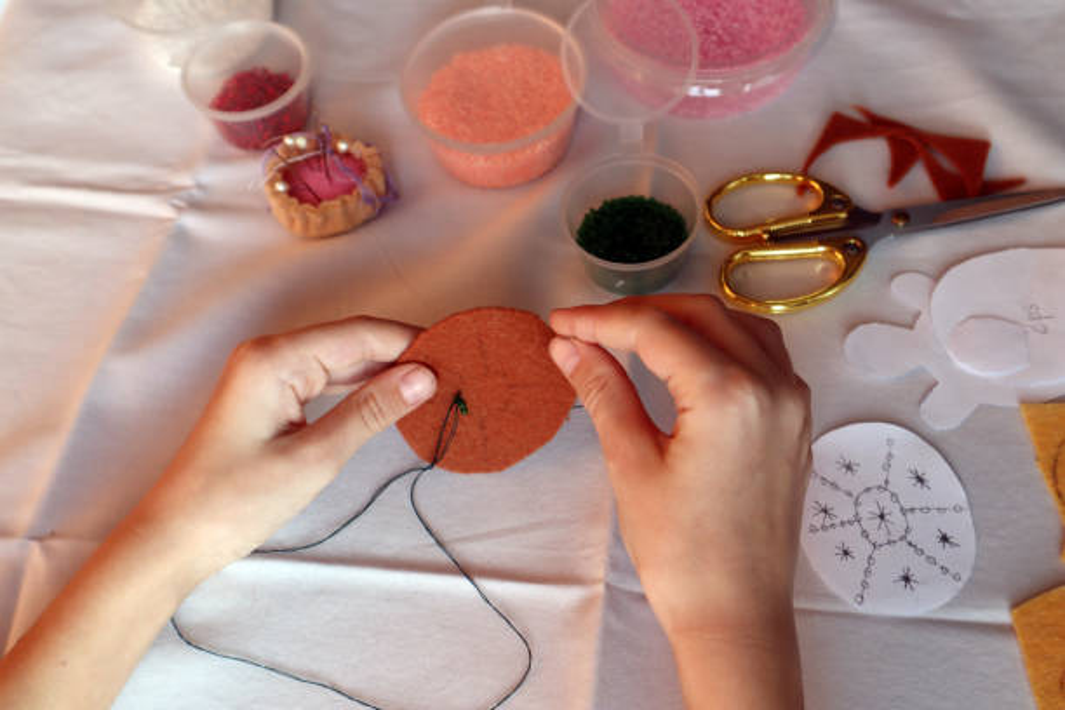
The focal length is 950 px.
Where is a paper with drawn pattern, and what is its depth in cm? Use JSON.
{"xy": [886, 521], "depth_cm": 34.8}
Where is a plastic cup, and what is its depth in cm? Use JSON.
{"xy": [627, 185], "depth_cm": 41.4}
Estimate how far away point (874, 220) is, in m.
0.388
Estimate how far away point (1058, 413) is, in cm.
35.5
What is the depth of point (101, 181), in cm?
44.3
